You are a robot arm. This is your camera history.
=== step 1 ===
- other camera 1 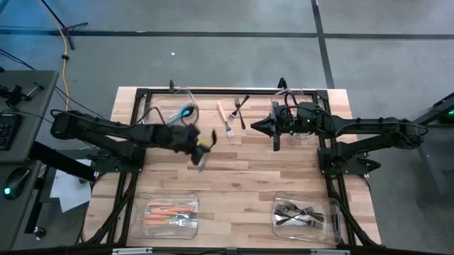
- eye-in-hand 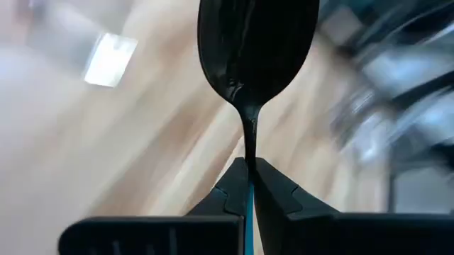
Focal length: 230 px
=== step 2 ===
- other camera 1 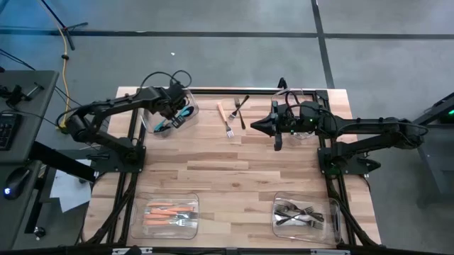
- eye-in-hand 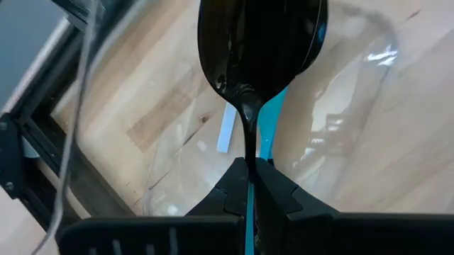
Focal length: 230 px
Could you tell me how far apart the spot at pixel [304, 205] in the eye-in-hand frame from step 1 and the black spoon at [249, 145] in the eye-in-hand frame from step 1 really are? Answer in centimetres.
4.2
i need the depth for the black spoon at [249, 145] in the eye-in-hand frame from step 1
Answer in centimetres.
10.0
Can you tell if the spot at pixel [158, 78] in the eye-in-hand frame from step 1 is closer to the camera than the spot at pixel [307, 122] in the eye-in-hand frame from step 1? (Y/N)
Y
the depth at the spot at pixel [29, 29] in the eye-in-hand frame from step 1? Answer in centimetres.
21.8
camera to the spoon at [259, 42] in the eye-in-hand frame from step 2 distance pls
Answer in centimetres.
9.1
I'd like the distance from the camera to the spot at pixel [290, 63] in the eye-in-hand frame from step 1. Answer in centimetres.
9.3
